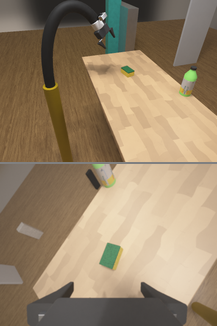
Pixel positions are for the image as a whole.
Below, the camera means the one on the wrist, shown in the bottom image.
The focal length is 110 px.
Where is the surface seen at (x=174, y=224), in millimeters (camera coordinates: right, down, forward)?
(226, -68, 372)

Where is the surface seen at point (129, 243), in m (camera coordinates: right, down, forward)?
(0.080, -0.006, 0.417)

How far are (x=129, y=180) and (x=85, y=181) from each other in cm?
197.9

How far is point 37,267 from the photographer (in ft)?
6.42

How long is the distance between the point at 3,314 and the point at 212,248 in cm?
298.9

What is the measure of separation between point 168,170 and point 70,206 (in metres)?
1.99

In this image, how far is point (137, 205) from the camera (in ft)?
1.49

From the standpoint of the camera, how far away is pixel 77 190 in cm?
218.5

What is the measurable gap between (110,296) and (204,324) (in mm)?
1065

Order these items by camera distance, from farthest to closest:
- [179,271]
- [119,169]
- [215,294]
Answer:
[215,294] → [119,169] → [179,271]

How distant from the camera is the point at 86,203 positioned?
76.95 inches

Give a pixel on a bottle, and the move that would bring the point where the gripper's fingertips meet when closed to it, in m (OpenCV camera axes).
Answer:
(105, 174), offset (-0.013, -0.376, 0.322)

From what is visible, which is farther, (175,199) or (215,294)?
(215,294)

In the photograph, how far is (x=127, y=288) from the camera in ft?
1.22

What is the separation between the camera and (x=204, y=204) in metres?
0.35

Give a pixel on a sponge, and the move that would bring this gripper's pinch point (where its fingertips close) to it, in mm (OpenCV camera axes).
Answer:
(111, 256), offset (11, -23, 224)

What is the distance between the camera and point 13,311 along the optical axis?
186.1 cm

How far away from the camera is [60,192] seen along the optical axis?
7.890 feet
